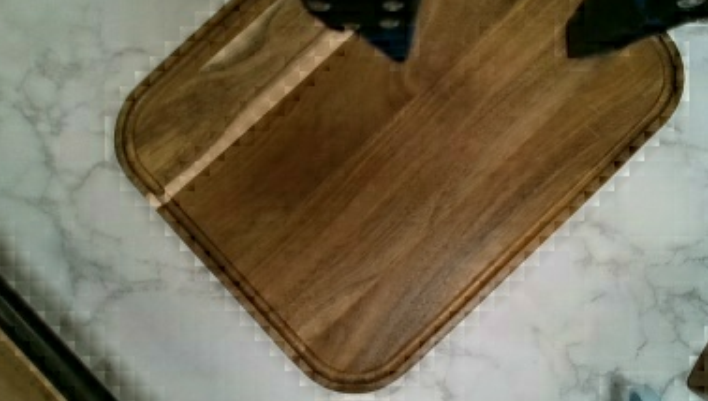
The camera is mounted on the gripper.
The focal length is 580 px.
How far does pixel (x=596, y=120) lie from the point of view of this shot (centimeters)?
Roughly 44.1 cm from the viewpoint.
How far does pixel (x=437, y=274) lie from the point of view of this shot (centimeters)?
Roughly 43.7 cm from the viewpoint.
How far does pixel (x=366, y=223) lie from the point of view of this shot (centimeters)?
Roughly 44.6 cm from the viewpoint.
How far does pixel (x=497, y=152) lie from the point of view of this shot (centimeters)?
Roughly 44.4 cm from the viewpoint.
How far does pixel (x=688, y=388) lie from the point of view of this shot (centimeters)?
Roughly 41.4 cm from the viewpoint.
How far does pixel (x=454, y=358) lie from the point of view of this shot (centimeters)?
Roughly 43.6 cm from the viewpoint.
